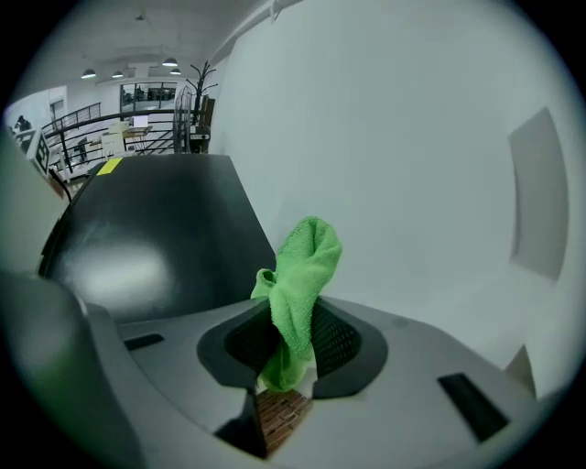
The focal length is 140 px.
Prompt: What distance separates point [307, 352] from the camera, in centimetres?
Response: 9.1

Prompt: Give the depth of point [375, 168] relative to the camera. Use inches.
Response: 11.3

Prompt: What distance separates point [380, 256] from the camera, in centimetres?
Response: 31.2

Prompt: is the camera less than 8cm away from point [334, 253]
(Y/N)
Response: N

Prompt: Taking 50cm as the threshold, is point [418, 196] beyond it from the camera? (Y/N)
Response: N

